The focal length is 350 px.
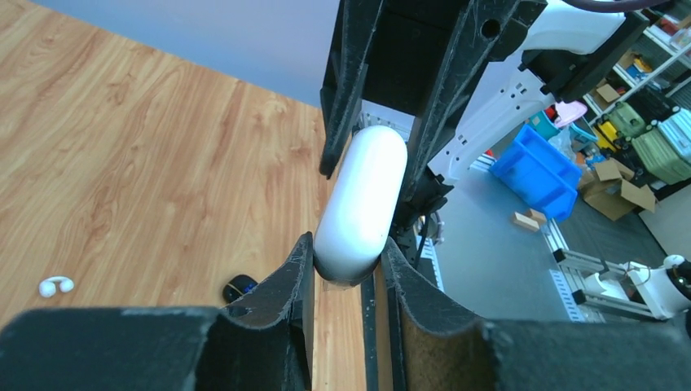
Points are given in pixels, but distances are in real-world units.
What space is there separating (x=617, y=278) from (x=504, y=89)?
0.725 metres

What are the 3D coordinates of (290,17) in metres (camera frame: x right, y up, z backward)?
(-0.119, 0.353, -0.682)

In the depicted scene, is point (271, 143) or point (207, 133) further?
point (271, 143)

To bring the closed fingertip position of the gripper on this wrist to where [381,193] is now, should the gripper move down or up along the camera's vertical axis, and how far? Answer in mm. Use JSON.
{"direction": "up", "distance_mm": 19}

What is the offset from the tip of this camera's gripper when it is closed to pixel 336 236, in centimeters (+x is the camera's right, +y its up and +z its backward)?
(-0.4, 0.5, 3.4)

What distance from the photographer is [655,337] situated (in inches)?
1.32

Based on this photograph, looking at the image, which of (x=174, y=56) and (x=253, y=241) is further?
(x=174, y=56)

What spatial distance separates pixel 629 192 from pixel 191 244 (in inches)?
149.78

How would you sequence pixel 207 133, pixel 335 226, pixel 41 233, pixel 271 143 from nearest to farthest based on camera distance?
pixel 335 226, pixel 41 233, pixel 207 133, pixel 271 143

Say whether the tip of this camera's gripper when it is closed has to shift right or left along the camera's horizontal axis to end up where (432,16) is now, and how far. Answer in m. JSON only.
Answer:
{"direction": "right", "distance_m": 0.041}

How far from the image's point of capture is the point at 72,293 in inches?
14.92

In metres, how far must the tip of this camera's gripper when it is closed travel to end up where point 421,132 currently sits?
0.056

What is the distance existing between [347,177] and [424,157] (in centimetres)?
4.3

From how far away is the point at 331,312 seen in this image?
505 mm

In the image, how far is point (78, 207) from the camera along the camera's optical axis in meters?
0.436

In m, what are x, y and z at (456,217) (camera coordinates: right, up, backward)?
(0.232, -0.042, -0.779)

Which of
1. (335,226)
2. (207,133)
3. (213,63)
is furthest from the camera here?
(213,63)

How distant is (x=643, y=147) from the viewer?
133.96 inches

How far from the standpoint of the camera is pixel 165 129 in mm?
568

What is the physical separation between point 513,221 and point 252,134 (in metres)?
0.652

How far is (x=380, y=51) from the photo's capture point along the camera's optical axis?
0.619ft

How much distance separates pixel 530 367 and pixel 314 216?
574mm

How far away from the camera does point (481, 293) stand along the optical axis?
667 millimetres

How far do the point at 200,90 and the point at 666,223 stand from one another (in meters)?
4.327

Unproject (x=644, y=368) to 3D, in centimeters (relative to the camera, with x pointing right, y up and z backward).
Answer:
(2.7, -1.5, -3.2)

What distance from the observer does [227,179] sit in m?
0.565

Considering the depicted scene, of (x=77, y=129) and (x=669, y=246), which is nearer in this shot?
(x=77, y=129)
